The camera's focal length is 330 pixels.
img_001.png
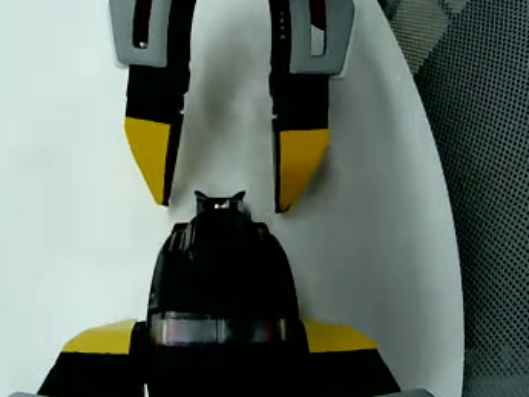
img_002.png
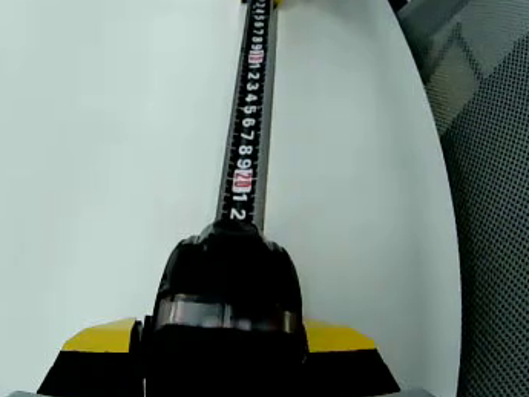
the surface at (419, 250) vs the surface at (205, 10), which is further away The surface at (205, 10)
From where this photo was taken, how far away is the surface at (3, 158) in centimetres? Approx. 17.1 centimetres
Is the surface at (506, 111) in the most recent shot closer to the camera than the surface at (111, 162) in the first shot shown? No
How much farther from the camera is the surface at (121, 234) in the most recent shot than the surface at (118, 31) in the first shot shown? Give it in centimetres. 6.1 centimetres
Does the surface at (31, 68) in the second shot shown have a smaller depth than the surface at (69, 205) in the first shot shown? No
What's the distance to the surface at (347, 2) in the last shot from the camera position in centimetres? Approx. 28.9 centimetres
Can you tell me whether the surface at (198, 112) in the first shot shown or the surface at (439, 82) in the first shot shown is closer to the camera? The surface at (198, 112) in the first shot shown
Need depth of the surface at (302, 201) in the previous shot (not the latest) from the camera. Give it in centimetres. Approx. 18.0 centimetres
